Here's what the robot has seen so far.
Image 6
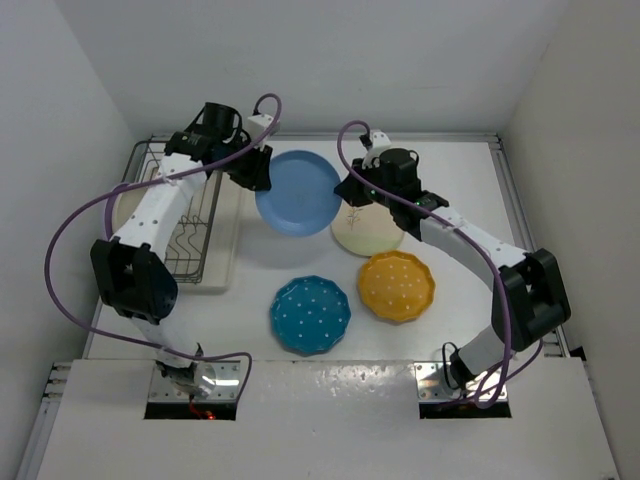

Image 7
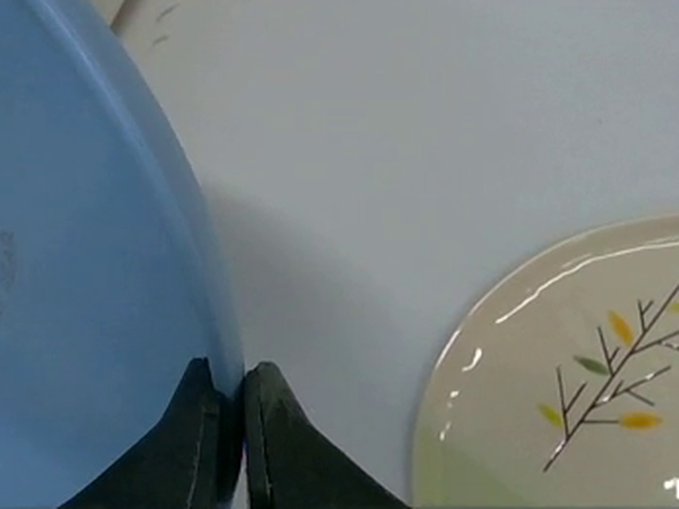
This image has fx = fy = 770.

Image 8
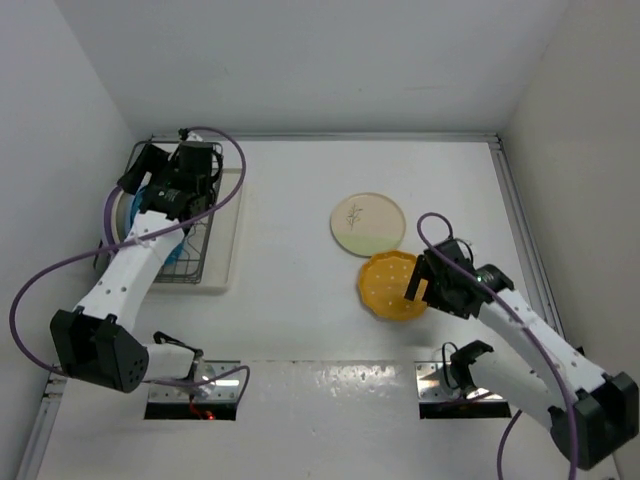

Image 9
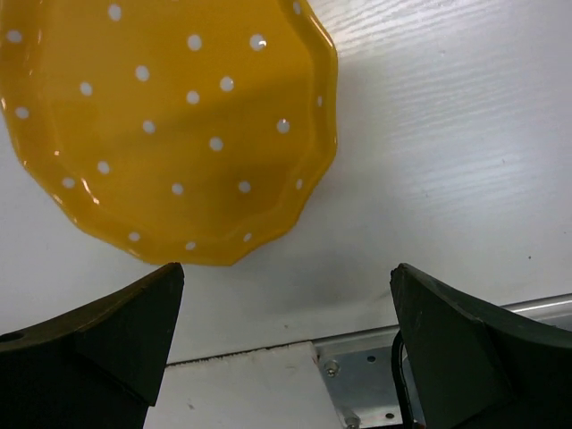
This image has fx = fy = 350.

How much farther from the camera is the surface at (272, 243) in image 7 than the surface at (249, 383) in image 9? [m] 0.099
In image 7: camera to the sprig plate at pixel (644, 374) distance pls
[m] 0.314
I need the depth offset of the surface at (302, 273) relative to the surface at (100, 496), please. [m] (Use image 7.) 0.293
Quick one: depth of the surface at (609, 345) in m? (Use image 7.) 0.320
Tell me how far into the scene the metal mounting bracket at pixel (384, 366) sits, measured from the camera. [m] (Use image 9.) 0.251
